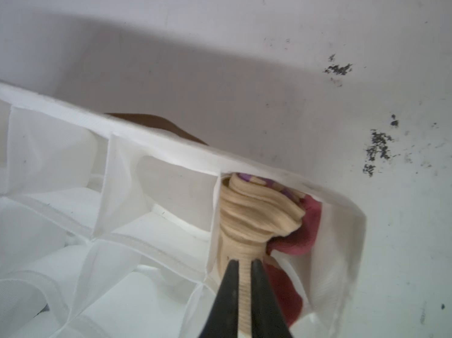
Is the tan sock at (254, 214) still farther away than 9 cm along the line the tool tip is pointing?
nope

